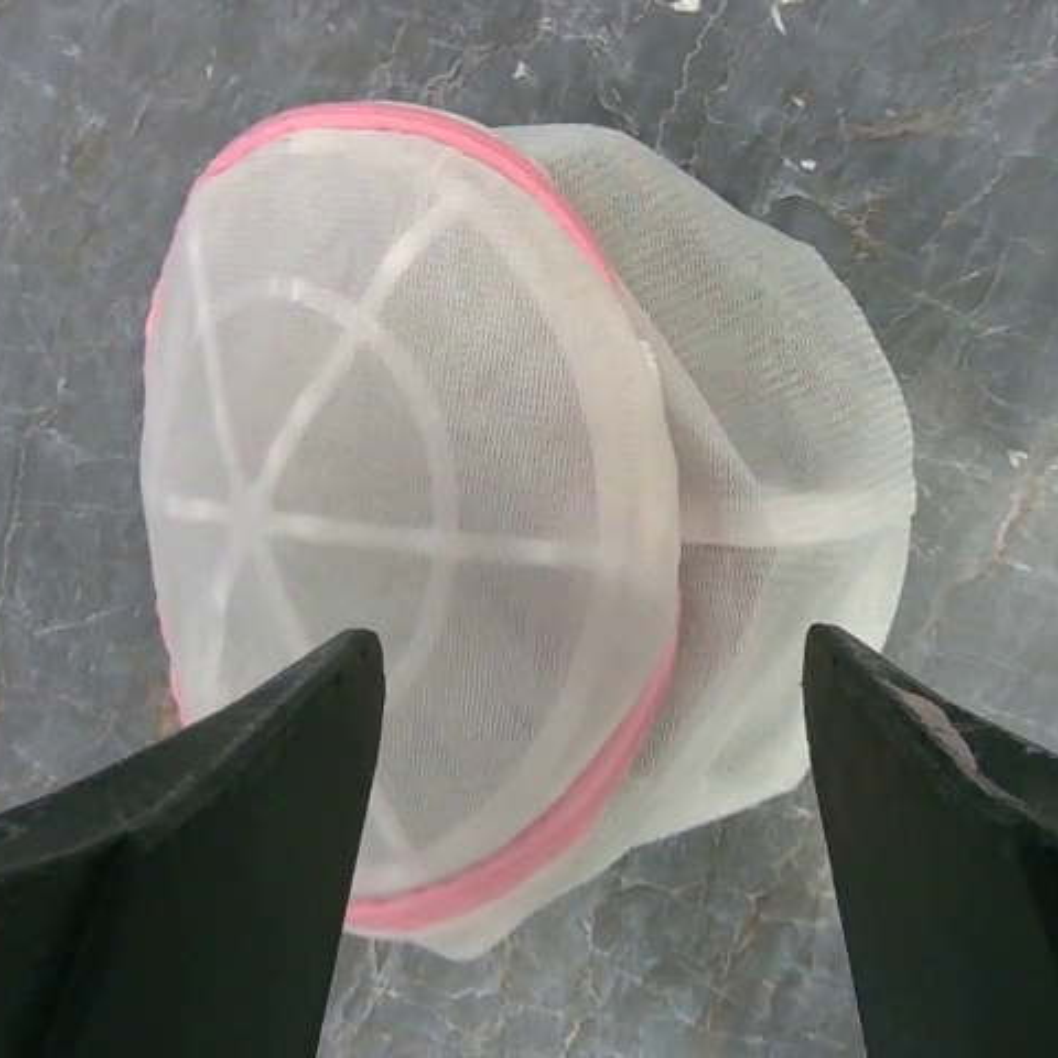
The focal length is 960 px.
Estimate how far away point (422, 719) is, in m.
0.175
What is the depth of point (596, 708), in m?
0.169
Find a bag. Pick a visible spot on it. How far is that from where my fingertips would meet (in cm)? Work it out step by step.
Where the fingertips would meet: at (588, 651), depth ≈ 14.9 cm
Bag: at (530, 424), depth ≈ 16.7 cm
Forward = object depth - fingertip depth = 16.7 - 14.9 = 1.8 cm
Right of the fingertips ≈ -1.0 cm
Down from the fingertips ≈ -3.7 cm
Straight-line distance = √(forward² + right² + down²) = √(1.8² + (-1.0)² + (-3.7)²) = 4.2 cm
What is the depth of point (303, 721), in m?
0.107
